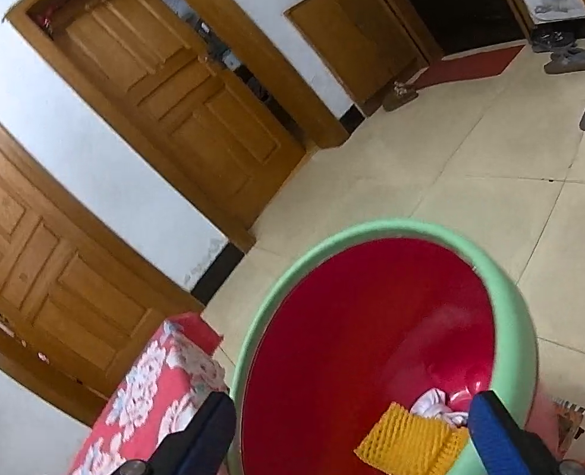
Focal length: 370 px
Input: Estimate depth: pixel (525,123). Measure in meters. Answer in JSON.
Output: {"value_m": 1.13}
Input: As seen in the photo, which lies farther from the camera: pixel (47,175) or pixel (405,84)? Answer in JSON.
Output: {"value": "pixel (405,84)"}
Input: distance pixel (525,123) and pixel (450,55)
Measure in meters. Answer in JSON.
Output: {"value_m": 1.47}
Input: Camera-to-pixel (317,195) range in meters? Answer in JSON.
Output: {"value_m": 1.89}
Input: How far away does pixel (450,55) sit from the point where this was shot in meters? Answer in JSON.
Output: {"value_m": 2.26}
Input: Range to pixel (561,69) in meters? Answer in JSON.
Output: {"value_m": 1.19}
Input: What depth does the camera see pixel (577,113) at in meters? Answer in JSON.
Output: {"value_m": 0.96}
